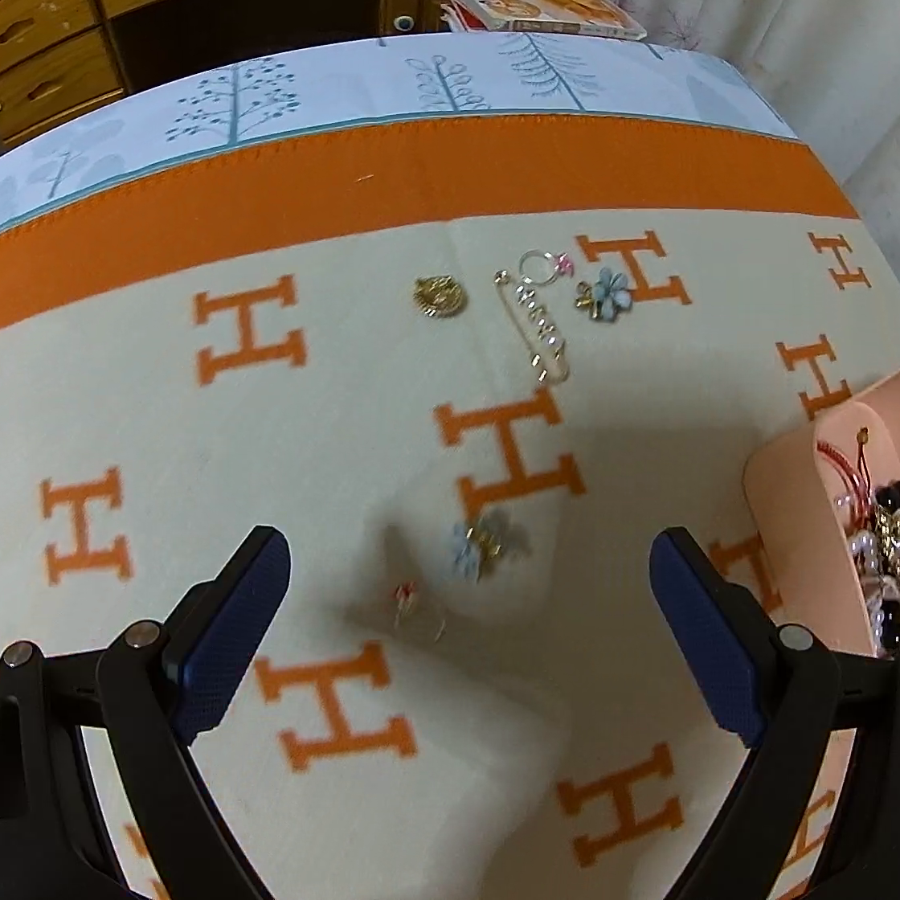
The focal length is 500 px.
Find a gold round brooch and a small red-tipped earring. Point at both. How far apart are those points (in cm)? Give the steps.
Gold round brooch: pixel (440, 296), depth ≈ 19.5 cm
Small red-tipped earring: pixel (410, 598), depth ≈ 15.6 cm
Gap across the image ≈ 10.8 cm
Depth gap = 19.5 − 15.6 = 3.9 cm
Total distance = √(gap across the image² + depth gap²) = √(10.8² + 3.9²) = 11.5 cm
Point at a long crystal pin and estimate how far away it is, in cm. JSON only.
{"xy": [542, 330], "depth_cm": 19.7}
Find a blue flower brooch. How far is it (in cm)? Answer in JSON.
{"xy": [486, 539], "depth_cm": 16.6}
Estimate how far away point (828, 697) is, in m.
0.050
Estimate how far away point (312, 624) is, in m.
0.149
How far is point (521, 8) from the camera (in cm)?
49.3
